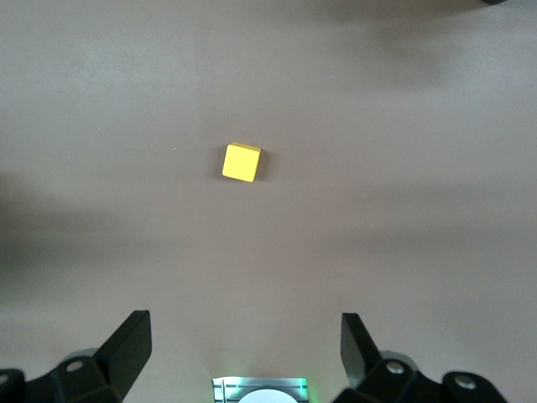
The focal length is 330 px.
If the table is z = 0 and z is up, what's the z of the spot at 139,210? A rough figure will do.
0 inches
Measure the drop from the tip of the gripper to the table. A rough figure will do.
16 inches
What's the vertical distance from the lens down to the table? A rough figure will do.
22 inches
